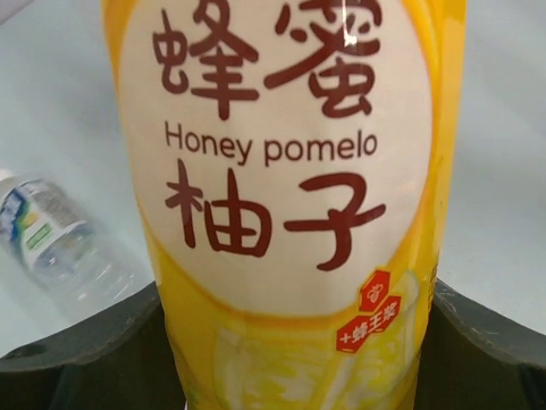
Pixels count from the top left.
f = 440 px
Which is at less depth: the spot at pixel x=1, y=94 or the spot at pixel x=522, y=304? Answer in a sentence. Of the two, the spot at pixel x=1, y=94 and the spot at pixel x=522, y=304, the one nearest the camera is the spot at pixel x=522, y=304.
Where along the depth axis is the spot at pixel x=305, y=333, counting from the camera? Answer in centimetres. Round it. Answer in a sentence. The camera is separated from the spot at pixel x=305, y=333 by 8cm.
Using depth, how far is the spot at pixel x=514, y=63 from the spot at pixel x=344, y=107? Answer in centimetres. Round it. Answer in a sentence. In the real scene, the spot at pixel x=514, y=63 and the spot at pixel x=344, y=107 are separated by 50cm, point to point.
